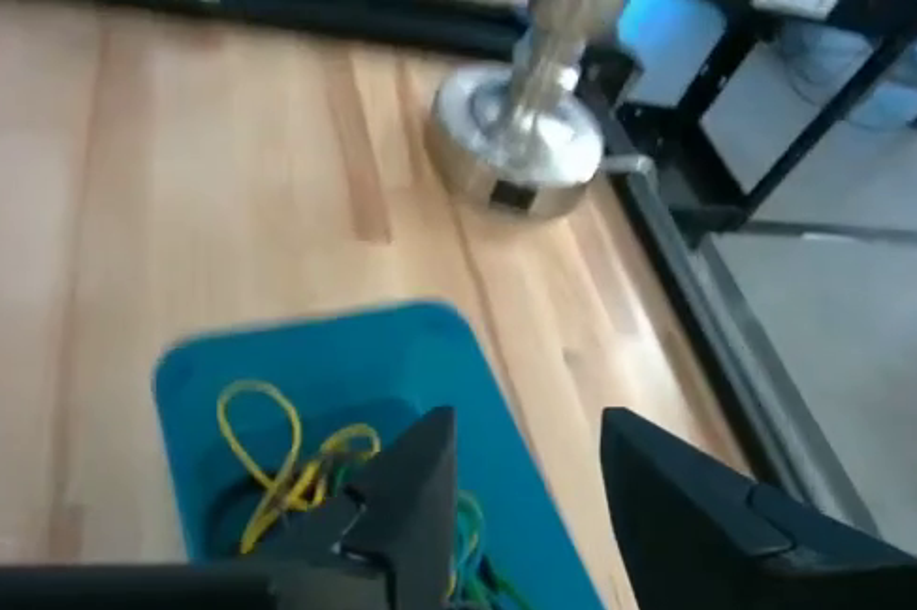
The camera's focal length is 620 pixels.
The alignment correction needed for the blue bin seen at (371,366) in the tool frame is 63 millimeters left and 58 millimeters down.
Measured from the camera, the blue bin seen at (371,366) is 285 millimeters away.
